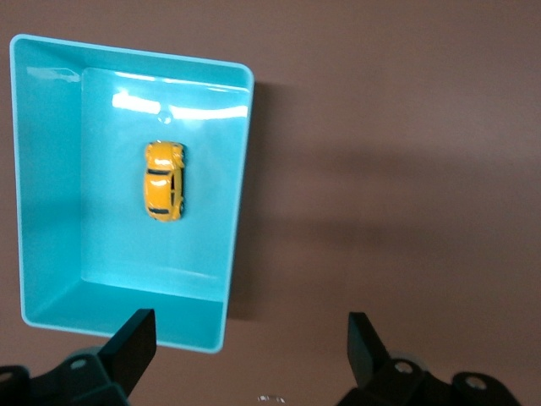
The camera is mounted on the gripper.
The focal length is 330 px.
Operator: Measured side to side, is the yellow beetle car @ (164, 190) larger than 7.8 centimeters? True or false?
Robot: False
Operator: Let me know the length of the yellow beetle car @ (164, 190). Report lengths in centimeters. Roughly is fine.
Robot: 10 centimeters
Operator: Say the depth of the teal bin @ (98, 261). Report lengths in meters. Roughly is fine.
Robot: 0.47 meters
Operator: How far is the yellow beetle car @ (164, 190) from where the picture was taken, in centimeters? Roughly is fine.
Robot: 41 centimeters
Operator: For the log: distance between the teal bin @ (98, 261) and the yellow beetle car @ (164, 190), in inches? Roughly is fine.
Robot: 6 inches
